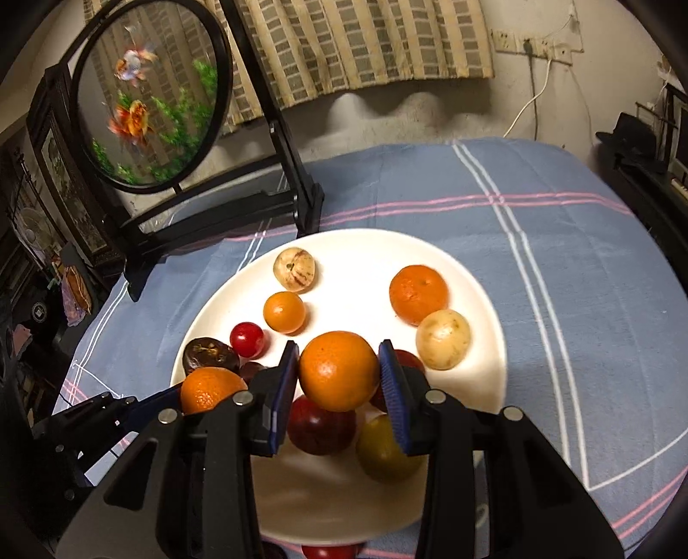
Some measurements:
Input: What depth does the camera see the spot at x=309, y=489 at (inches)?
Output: 5.0 inches
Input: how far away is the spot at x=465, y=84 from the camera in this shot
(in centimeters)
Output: 61.0 centimeters
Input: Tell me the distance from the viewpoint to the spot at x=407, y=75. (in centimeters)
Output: 60.4 centimeters
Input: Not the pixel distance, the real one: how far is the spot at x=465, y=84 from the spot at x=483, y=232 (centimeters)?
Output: 75.8 centimeters
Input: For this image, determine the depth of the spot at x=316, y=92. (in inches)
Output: 25.7 inches
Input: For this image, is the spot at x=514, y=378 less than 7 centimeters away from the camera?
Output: no
